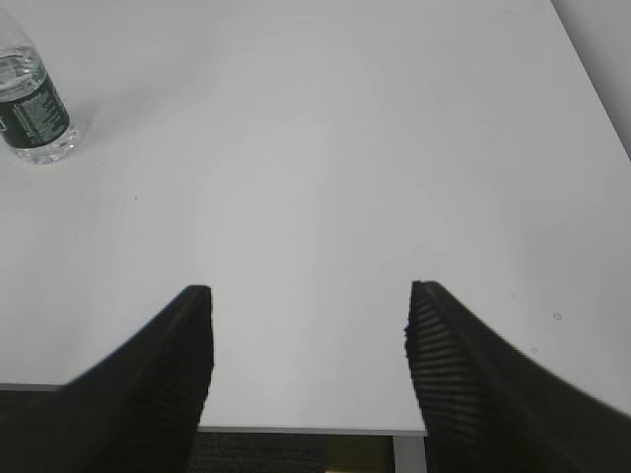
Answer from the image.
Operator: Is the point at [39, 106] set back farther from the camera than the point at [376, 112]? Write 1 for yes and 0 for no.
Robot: 0
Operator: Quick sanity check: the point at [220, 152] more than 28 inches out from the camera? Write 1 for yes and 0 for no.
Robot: 0
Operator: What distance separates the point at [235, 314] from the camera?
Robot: 14.2 inches.
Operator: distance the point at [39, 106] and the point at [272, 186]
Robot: My estimate is 7.8 inches.
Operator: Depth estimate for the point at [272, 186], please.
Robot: It's 17.1 inches away.
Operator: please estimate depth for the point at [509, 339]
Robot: Close to 14.0 inches.
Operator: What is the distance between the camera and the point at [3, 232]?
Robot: About 15.8 inches from the camera.
